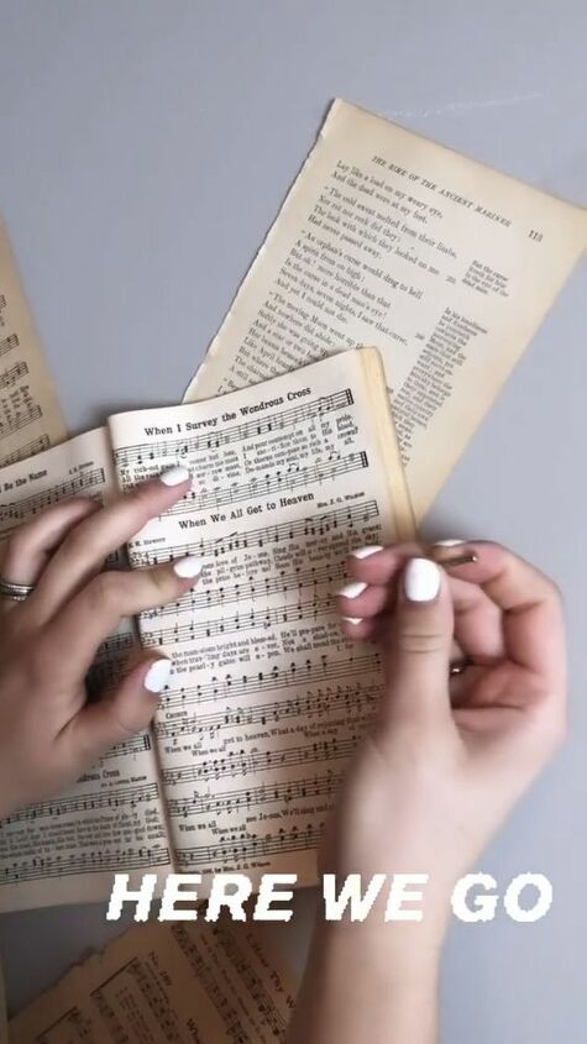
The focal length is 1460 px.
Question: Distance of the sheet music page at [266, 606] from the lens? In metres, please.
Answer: Approx. 0.569m

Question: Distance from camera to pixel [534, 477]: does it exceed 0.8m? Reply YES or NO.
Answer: NO

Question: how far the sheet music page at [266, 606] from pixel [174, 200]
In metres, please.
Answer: Approx. 0.174m

